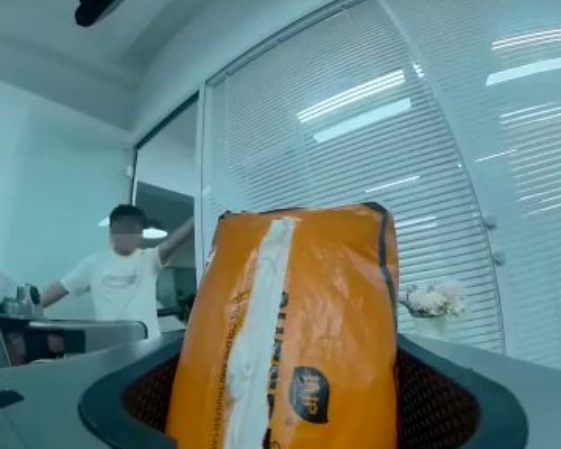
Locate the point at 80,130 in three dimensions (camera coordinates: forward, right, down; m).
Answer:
(1.408, -1.526, -0.697)

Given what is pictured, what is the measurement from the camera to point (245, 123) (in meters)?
1.09

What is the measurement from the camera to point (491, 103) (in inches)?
20.28

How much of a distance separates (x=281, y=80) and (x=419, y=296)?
1.06m

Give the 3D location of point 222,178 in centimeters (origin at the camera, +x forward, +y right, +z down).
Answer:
(110.4, -28.2, -22.0)

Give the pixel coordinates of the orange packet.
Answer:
(289, 395)

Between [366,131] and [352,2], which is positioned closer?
[366,131]

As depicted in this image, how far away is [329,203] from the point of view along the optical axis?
79.9 centimetres

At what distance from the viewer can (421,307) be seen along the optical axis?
0.41 meters

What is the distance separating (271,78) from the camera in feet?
3.44

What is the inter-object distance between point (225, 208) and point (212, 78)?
850 mm

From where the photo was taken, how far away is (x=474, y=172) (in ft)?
1.76

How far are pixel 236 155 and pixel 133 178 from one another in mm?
1129

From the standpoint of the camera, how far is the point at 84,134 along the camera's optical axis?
1.43m

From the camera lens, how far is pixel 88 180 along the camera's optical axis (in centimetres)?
142.8

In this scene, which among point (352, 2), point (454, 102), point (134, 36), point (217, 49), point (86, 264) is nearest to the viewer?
point (454, 102)

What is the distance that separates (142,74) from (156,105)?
81.4 cm

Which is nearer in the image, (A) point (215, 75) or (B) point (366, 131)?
(B) point (366, 131)
